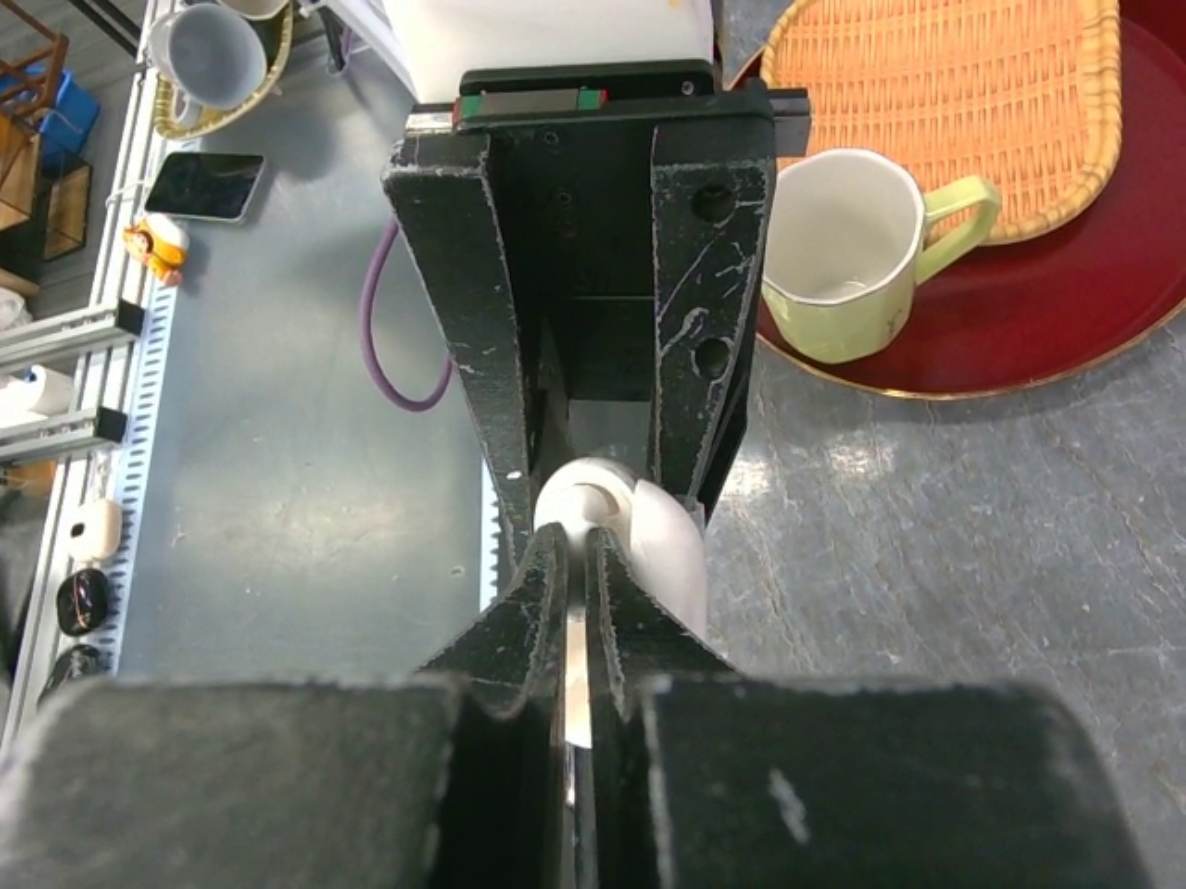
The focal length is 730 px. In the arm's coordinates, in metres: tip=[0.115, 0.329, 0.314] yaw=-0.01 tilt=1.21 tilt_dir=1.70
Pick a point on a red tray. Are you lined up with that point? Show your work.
Red tray: at (1020, 315)
Going straight down, the gripper lands at: (764, 633)
Gap right in the picture: about 0.159 m
Gap up in the picture: about 0.169 m
Picture right, in the arm's axes = (cos(yaw), sin(yaw)) = (cos(-0.01), sin(-0.01)) = (1.000, -0.010)
Picture up, in the arm's axes = (-sin(yaw), cos(yaw)) = (0.010, 1.000)
Move = gap right * picture right + gap up * picture up = 0.159 * (1.000, -0.010) + 0.169 * (0.010, 1.000) = (0.161, 0.167) m
Goal = tip + move = (0.115, 0.329) + (0.161, 0.167) = (0.276, 0.496) m
Distance to move = sqrt(0.161^2 + 0.167^2) = 0.232 m
Lined up (within 0.02 m)? 0.232 >= 0.02, so no
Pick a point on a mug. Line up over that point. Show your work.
Mug: at (855, 217)
Going straight down, the gripper lands at: (764, 633)
Gap right in the picture: about 0.074 m
Gap up in the picture: about 0.197 m
Picture right, in the arm's axes = (cos(yaw), sin(yaw)) = (cos(-0.01), sin(-0.01)) = (1.000, -0.010)
Picture up, in the arm's axes = (-sin(yaw), cos(yaw)) = (0.010, 1.000)
Move = gap right * picture right + gap up * picture up = 0.074 * (1.000, -0.010) + 0.197 * (0.010, 1.000) = (0.076, 0.196) m
Goal = tip + move = (0.115, 0.329) + (0.076, 0.196) = (0.191, 0.525) m
Distance to move = sqrt(0.076^2 + 0.196^2) = 0.210 m
Lined up before moving (within 0.02 m)? 0.210 >= 0.02, so no
